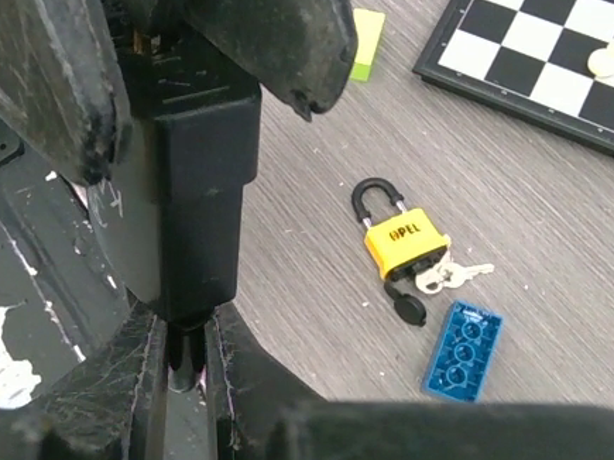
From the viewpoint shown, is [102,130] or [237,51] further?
[237,51]

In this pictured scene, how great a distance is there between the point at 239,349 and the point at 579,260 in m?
0.415

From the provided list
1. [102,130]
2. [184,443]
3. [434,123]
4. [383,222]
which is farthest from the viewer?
[434,123]

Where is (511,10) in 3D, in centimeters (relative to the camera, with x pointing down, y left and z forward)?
(-17.3, -15.7, 51.4)

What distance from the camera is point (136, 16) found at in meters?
0.106

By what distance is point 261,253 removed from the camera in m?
0.458

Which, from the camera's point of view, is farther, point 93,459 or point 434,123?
point 434,123

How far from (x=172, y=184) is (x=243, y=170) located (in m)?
0.013

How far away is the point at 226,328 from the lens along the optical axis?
0.373 ft

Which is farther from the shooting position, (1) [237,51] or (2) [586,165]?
(2) [586,165]

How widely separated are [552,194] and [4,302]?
1.364 ft

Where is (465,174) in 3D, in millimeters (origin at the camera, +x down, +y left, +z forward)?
(-42, -115, 486)

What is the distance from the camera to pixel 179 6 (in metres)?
0.105

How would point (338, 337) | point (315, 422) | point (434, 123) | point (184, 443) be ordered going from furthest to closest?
point (434, 123), point (338, 337), point (184, 443), point (315, 422)

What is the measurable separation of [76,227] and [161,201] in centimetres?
38.6

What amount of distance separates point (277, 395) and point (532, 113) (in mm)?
447

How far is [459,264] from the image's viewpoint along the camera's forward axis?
0.462m

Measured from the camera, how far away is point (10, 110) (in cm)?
7.1

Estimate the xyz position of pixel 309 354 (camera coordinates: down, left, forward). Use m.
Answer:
(0.088, 0.000, 0.434)

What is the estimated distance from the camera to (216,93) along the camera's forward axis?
0.317 ft

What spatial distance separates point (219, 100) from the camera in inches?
3.78

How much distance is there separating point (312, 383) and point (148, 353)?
1.116ft

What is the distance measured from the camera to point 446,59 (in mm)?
498
